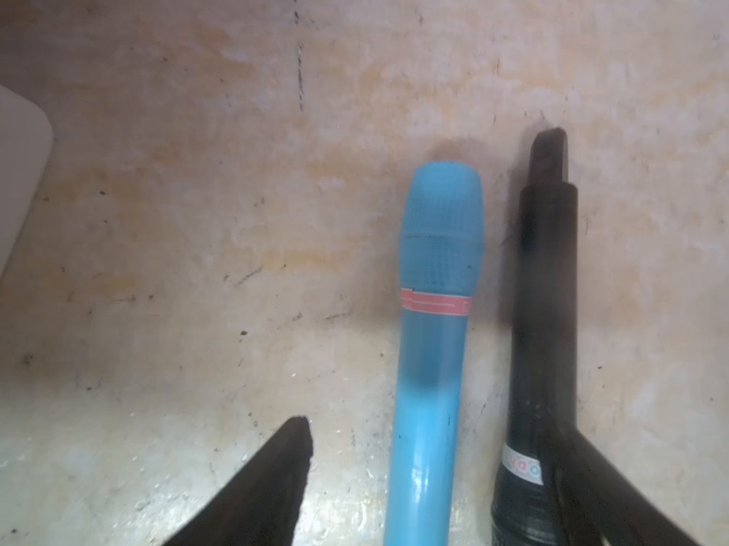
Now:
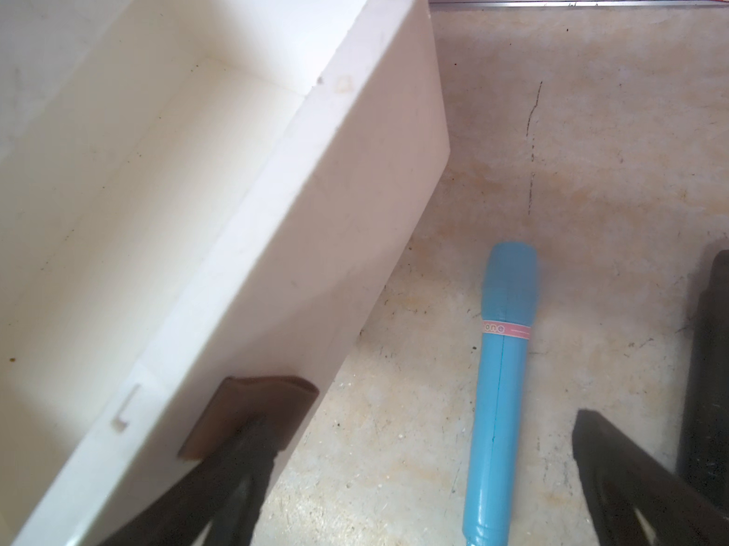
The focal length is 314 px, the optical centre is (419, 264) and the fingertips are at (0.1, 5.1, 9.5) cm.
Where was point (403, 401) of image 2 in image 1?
[135, 450]
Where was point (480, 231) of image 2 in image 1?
[228, 146]
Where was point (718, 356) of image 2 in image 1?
[539, 266]
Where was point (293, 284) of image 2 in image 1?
out of view
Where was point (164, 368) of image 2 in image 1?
out of view
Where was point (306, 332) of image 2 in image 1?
out of view
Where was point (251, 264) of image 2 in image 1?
out of view
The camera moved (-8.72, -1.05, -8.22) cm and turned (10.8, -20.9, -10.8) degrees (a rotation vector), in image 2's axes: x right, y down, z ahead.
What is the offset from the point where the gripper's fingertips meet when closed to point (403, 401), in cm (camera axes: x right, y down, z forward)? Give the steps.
Same point in image 1: (135, 450)
Lens distortion: small
Corrected for the turn = (135, 450) rotated by (-10.8, 20.9, 10.8) degrees = (251, 440)
Shift in x = 251 - 403 = -152 px
Pixels from centre = 251 - 419 = -168 px
Depth = (focal length * move right - pixels from centre * move ahead) / shift = (314 * (-8.72) - (-168) * (-8.22)) / (-152) = (-2738.08 - 1380.96) / (-152) = -4119.04 / (-152) = 27.1 cm
Right of the camera ~ -1.4 cm
Down from the camera ~ 11.1 cm
From the fingertips = (right, down, depth) - fingertips = (-1.4, 11.1, 27.1) - (0.1, 5.1, 9.5) = (-1.5, 6.0, 17.6) cm
Would closing now pinch that exact spot? no
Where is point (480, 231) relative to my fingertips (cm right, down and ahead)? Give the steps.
Same point in image 1: (228, 146)
Lens distortion: small
Corrected for the turn = (228, 146) rotated by (-10.8, 20.9, 10.8) degrees = (382, 202)
Shift in x = 382 - 480 = -98 px
Pixels from centre = 382 - 419 = -37 px
Depth = (focal length * move right - pixels from centre * move ahead) / shift = (314 * (-8.72) - (-37) * (-8.22)) / (-98) = (-2738.08 - 304.14) / (-98) = -3042.22 / (-98) = 31.0 cm
Right of the camera ~ 6.0 cm
Down from the camera ~ -3.0 cm
From the fingertips = (right, down, depth) - fingertips = (6.0, -3.0, 31.0) - (0.1, 5.1, 9.5) = (5.9, -8.1, 21.5) cm
Would closing now pinch that exact spot? no
